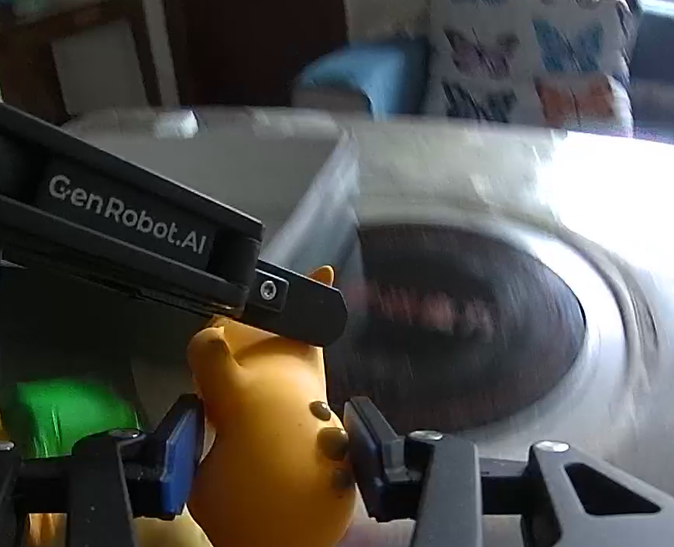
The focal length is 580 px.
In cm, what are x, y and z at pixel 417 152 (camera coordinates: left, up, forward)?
(-8.2, 12.0, 56.8)

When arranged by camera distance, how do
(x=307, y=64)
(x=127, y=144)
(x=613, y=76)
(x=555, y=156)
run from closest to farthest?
1. (x=127, y=144)
2. (x=555, y=156)
3. (x=613, y=76)
4. (x=307, y=64)

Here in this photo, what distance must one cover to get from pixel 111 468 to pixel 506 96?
5.275 ft

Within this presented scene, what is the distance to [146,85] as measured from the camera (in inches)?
99.40

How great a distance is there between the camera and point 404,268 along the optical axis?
0.40 m

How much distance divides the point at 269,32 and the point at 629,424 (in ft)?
7.92

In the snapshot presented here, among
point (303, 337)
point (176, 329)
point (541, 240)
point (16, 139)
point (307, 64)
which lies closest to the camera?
point (16, 139)

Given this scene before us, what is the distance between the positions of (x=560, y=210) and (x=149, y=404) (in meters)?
0.35

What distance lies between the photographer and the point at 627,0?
140.3cm

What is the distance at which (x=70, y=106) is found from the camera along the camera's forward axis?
2810 millimetres

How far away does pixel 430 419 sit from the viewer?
0.28 meters

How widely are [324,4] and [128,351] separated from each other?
7.377ft

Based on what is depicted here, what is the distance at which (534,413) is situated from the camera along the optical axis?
0.914 feet

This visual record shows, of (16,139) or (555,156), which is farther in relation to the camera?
(555,156)

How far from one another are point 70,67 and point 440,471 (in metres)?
3.11

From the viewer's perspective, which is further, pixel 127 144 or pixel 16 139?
pixel 127 144

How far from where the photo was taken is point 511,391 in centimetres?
29.3

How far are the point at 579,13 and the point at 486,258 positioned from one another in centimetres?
136.0

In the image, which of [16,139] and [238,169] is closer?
[16,139]

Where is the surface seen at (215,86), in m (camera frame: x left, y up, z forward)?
(0.552, 0.876, 2.557)

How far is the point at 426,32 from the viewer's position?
5.550ft

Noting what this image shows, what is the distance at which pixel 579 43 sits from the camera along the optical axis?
142.5 centimetres

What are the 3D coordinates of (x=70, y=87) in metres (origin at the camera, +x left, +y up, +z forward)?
(1.392, 0.997, 2.725)
